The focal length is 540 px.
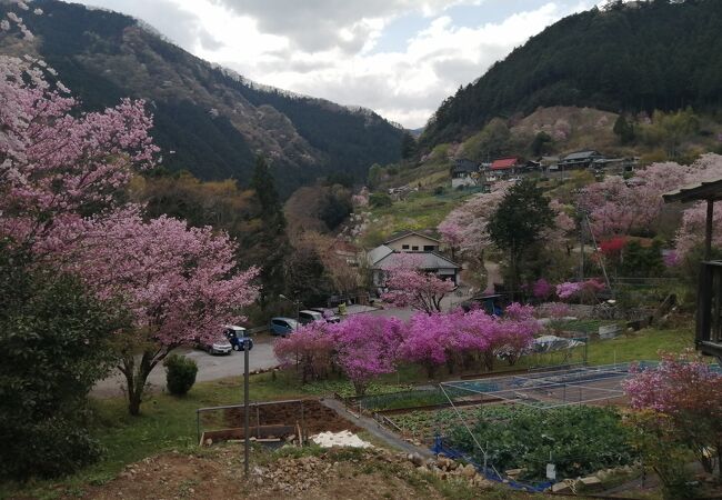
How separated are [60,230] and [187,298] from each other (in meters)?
4.54

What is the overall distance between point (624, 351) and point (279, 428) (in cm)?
1478

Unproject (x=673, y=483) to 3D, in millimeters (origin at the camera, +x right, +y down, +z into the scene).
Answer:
(4594, 3435, 7988)

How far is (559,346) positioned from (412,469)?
14329 millimetres

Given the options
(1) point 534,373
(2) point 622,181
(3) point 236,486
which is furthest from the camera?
(2) point 622,181

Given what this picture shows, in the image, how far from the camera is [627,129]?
2970 inches

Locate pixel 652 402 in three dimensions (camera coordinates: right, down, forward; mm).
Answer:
(4785, 2506, 8922)

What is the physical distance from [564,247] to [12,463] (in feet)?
113

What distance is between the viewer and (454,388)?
1325cm

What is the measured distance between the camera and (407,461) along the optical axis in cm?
977

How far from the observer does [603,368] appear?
16.5 meters

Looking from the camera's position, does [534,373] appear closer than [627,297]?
Yes

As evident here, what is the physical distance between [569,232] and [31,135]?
37.5 meters

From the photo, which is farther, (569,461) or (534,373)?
(534,373)

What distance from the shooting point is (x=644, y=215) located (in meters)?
40.3

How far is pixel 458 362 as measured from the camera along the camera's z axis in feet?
66.9

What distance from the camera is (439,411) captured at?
48.5ft

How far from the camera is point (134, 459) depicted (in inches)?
401

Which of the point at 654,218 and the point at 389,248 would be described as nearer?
the point at 654,218

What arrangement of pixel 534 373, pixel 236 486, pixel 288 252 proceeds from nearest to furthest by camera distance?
1. pixel 236 486
2. pixel 534 373
3. pixel 288 252

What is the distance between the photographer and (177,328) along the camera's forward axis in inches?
575

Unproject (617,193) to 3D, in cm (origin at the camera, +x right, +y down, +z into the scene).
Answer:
(2102, -460, 4462)

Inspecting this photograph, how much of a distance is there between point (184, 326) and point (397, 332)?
318 inches
